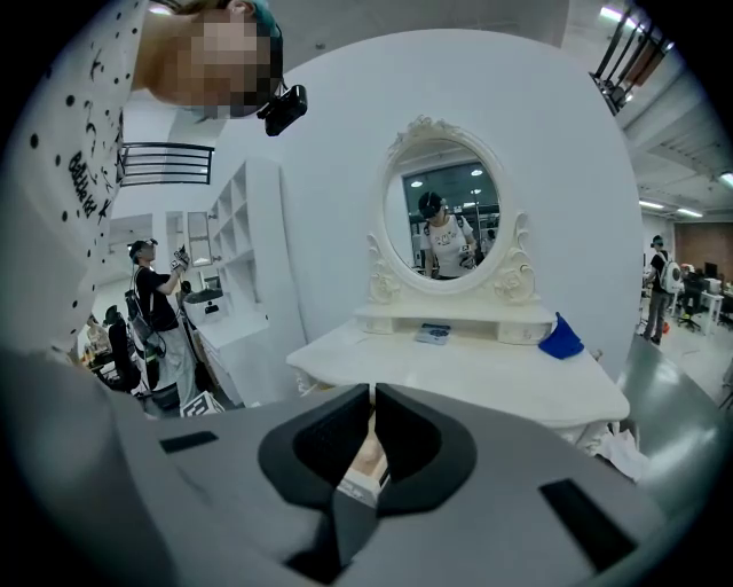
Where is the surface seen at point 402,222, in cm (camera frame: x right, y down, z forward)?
(14.2, -30.9, 68.7)

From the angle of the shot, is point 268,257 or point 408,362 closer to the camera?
point 408,362

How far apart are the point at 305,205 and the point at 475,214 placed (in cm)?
92.2

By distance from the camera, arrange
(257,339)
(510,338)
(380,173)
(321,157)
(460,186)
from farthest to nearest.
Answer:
(257,339)
(321,157)
(380,173)
(460,186)
(510,338)

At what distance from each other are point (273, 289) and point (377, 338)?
794mm

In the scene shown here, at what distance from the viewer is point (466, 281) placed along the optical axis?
0.594 meters

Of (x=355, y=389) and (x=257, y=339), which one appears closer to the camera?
(x=355, y=389)

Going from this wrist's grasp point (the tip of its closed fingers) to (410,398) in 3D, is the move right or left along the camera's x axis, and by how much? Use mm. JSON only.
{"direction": "right", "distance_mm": 29}

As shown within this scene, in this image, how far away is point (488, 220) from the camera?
0.521 meters

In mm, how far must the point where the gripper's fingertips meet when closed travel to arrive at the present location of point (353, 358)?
473

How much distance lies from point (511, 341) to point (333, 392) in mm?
596

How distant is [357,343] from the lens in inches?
25.72

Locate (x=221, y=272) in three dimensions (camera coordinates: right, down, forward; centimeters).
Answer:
(-150.7, -24.9, 145.2)

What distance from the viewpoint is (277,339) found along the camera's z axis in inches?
42.66

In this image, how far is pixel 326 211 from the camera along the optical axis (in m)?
0.877

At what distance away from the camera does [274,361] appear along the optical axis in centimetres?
105.7

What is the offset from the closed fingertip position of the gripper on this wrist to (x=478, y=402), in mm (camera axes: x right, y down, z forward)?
(234, 168, 185)

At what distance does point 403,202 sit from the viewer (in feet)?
2.170

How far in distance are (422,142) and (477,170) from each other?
24.2cm

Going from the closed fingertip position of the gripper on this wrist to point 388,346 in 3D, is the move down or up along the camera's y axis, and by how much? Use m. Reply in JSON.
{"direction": "down", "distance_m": 0.123}

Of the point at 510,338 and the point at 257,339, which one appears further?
the point at 257,339

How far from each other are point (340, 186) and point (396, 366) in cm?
85.6

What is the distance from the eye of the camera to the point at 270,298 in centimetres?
103.9

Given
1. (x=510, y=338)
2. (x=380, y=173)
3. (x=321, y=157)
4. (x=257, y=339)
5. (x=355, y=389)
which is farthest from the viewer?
(x=257, y=339)

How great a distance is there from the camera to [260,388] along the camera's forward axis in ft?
3.154

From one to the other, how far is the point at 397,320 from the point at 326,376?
0.352 m

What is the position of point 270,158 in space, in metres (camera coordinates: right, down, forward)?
(-0.781, -1.100, 1.056)
